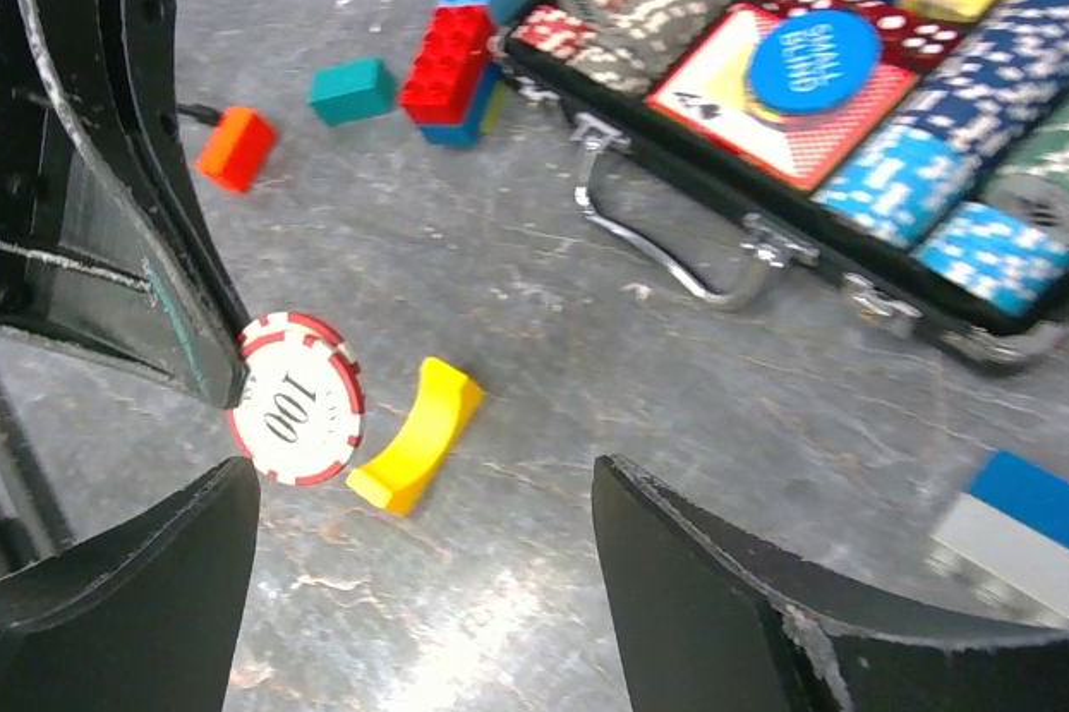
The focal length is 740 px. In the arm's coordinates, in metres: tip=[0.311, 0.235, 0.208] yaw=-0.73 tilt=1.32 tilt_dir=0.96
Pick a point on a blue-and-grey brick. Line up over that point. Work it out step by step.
Blue-and-grey brick: at (1047, 520)
Spot straight below the gripper: (626, 595)
Offset right in the image ≈ 0.142 m
Offset up in the image ≈ 0.011 m
Image right, in the arm's axes = (cos(yaw), sin(yaw)) = (cos(-0.73), sin(-0.73)) = (0.745, -0.667)
Image up, in the arm's axes = (-sin(yaw), cos(yaw)) = (0.667, 0.745)
Move = offset right · image right + offset up · image up = 0.142 · (0.745, -0.667) + 0.011 · (0.667, 0.745) = (0.113, -0.087) m
Goal = tip + move = (0.311, 0.235) + (0.113, -0.087) = (0.424, 0.148) m
Length of the move = √(0.113² + (-0.087)²) = 0.143 m
Lined up before the move (within 0.02 m)? 0.143 ≥ 0.02, so no
